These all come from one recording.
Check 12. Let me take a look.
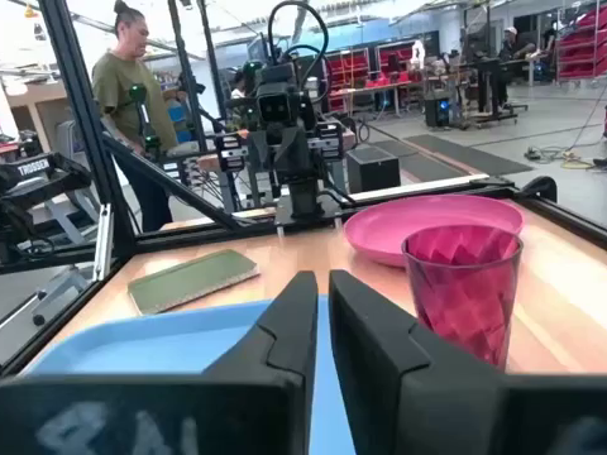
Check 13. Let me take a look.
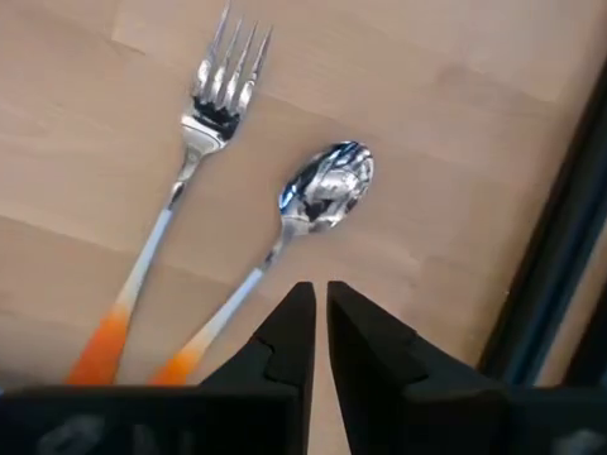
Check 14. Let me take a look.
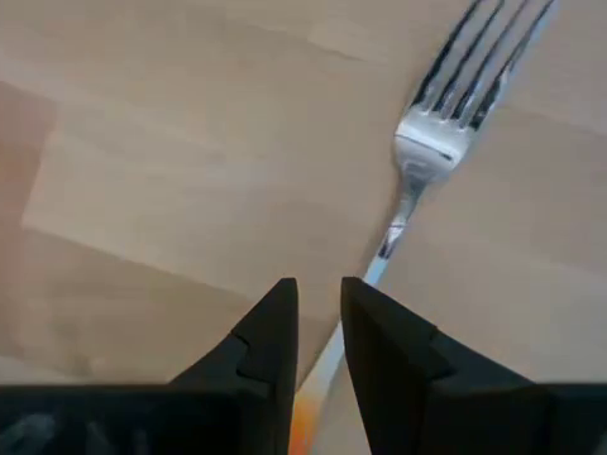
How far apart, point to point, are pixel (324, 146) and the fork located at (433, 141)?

39 mm.

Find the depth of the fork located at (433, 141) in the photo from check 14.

150 mm.

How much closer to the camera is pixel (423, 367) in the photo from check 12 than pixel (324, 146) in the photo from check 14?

89 mm.

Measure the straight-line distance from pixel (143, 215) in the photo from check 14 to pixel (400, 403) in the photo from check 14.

116 mm.

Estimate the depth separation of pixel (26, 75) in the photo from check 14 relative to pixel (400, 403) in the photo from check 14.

74 mm.

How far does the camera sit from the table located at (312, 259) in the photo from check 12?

638 mm.

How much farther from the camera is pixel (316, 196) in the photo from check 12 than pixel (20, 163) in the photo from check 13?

592 mm.

